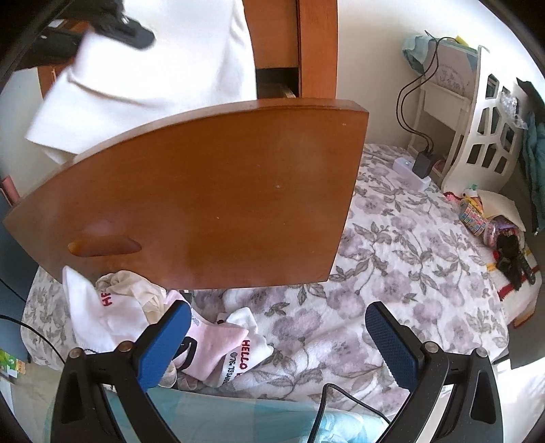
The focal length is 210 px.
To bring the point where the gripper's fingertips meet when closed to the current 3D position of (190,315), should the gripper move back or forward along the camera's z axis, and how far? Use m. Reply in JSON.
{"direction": "back", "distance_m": 0.025}

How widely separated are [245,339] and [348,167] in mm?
218

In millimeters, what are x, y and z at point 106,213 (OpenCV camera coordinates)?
(-108, -17, 100)

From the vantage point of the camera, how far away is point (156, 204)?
10.1 cm

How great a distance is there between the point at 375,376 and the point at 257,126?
0.292 m

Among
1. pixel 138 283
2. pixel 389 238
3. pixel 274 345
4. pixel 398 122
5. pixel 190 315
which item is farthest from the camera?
pixel 398 122

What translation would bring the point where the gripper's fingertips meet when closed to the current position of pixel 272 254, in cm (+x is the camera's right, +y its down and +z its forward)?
(-0.3, -2.7, 1.2)

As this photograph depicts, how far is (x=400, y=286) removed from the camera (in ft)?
0.950

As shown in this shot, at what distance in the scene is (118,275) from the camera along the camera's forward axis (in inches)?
5.77

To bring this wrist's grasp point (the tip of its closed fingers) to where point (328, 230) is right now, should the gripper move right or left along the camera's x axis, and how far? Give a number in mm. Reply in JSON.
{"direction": "right", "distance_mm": 31}

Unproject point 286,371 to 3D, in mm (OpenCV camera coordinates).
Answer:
(13, 159, 217)

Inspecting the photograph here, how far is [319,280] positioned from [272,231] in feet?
0.257

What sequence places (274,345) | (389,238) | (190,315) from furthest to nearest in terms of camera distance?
1. (389,238)
2. (274,345)
3. (190,315)

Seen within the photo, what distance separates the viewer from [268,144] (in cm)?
8.1

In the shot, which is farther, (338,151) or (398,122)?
(398,122)

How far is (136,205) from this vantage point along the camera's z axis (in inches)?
3.91

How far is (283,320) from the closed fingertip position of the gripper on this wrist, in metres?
0.162

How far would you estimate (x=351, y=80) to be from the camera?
17.37 inches

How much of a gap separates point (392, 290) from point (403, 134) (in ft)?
1.929

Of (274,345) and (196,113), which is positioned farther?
(274,345)

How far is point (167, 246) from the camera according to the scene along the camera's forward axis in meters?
0.129

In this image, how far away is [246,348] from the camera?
21.9 cm

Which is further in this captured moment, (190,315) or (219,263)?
(219,263)

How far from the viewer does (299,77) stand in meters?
0.196

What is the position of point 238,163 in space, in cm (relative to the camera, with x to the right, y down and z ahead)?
(-1.7, -3.4, 8.8)

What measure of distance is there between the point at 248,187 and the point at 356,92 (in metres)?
0.606

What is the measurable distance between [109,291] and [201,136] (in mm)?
156
